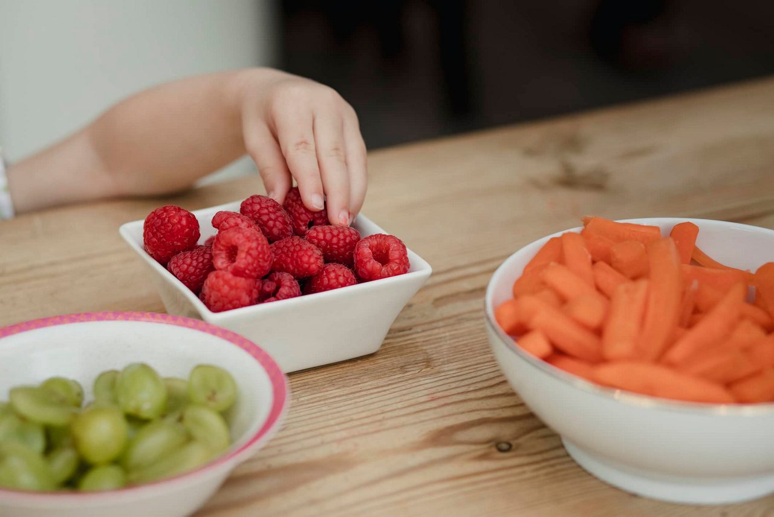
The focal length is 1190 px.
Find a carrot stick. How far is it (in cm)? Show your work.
Position in the image: (660, 381)
Opposite edges: (594, 369), (733, 398)
Size in the image = sqrt((733 - 594)^2 + (398 - 369)^2) = 142 px
Physical size: about 4.8 cm
Depth = focal length * physical size / size in the image = 1190 * 4.8 / 142 = 40.2 cm
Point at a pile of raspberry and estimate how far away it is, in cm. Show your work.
Position in the image: (268, 253)
Opposite edges: (145, 248), (407, 257)
Size in the image = sqrt((407 - 145)^2 + (257 - 248)^2) = 262 px
Physical size: about 10.8 cm
Depth = focal length * physical size / size in the image = 1190 * 10.8 / 262 = 49.1 cm
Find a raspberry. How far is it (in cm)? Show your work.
Position in the image: (242, 253)
Opposite edges: (213, 243), (271, 262)
Size in the image = sqrt((271 - 213)^2 + (262 - 243)^2) = 61 px
Physical size: about 2.4 cm
Depth = focal length * physical size / size in the image = 1190 * 2.4 / 61 = 46.8 cm
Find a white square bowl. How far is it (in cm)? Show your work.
Position in the image: (298, 315)
Opposite edges: (154, 283), (393, 320)
Size in the image = sqrt((393 - 154)^2 + (320 - 283)^2) = 242 px
Physical size: about 9.8 cm
Depth = focal length * physical size / size in the image = 1190 * 9.8 / 242 = 48.2 cm
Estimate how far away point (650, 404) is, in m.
0.387
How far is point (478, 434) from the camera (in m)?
0.455
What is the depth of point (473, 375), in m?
0.494
